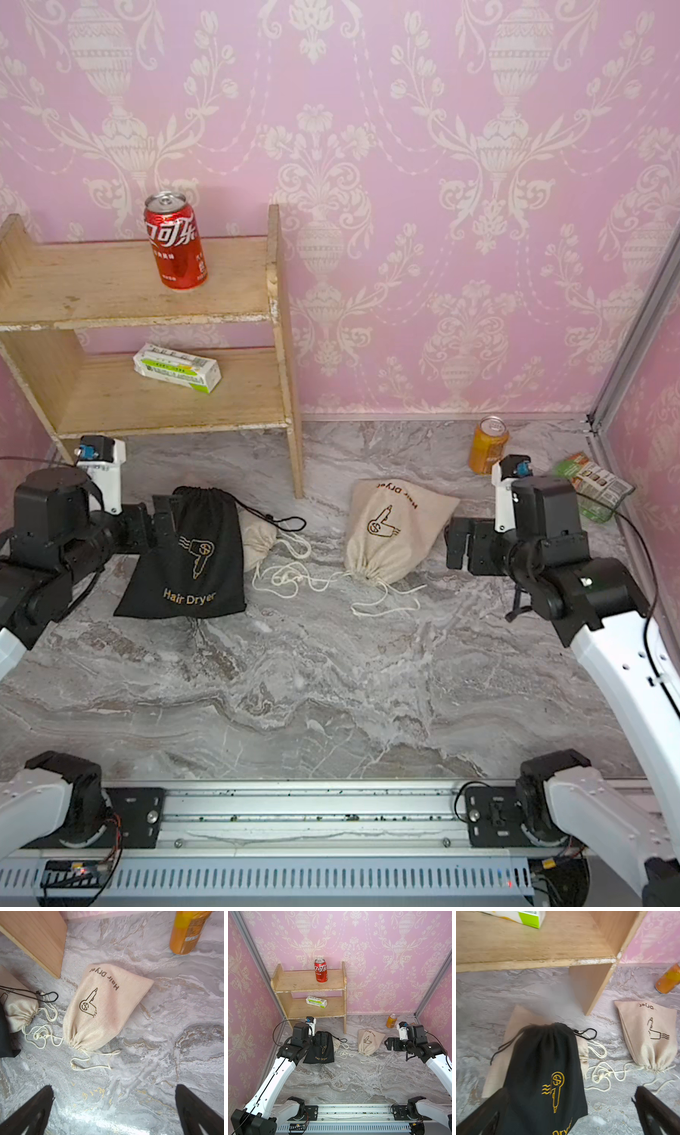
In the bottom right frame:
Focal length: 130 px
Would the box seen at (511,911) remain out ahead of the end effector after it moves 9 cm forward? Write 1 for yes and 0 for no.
1
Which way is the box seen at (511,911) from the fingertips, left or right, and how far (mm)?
left 103
